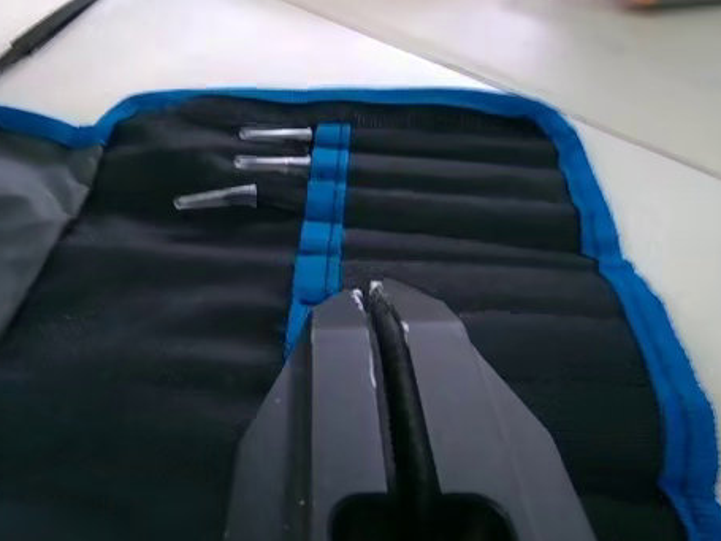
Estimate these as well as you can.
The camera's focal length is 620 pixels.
**point (717,508) vs point (653,321), which is further away**
Point (653,321)

**Is point (507,253) out past 0.4 m from the camera? Write 1 for yes and 0 for no.**
0

**Estimate the camera's range to point (376,379). Use m.**
0.069 m

**0.09 m: is point (569,383) farther than that from the camera? Write 1 for yes and 0 for no.**
1

**How long would a straight line from point (717,508) to point (569,383) be? Use m.**
0.037 m

**Tell me the distance from the viewpoint to point (43,479). Use m.**
0.129 m

**Is point (434,67) less than 0.56 m out from the lens? Write 1 for yes and 0 for no.**
1

**Q: distance between point (653,321) and point (376,379)? Use m.**
0.117 m

